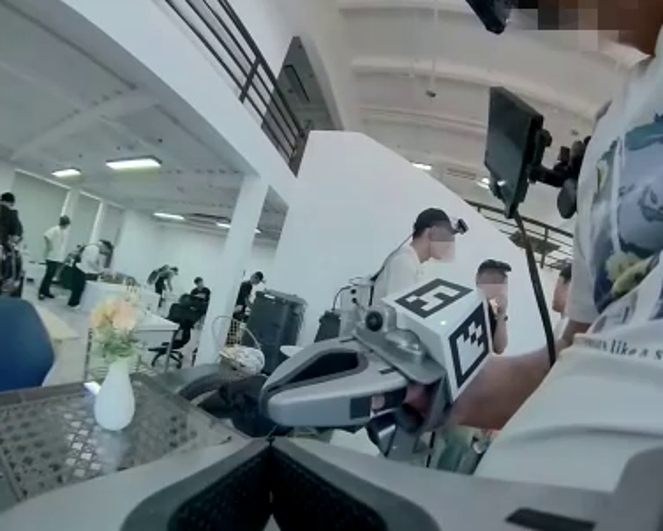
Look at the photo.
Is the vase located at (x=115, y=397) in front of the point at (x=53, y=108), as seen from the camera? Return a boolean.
True
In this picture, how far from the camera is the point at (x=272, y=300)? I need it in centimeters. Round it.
The point at (x=272, y=300) sits 304 cm from the camera.
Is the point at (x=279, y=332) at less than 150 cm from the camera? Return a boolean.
False
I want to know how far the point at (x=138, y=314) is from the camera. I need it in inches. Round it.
Measured from the camera, the point at (x=138, y=314) is 19 in away.
